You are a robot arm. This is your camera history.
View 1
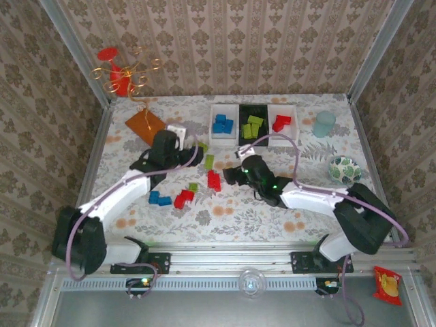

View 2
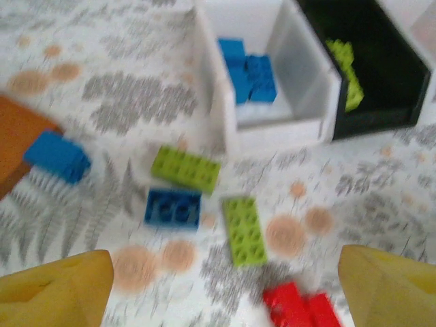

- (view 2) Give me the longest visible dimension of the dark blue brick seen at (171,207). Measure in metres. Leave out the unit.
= 0.048
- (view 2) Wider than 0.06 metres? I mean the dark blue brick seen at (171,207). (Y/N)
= N
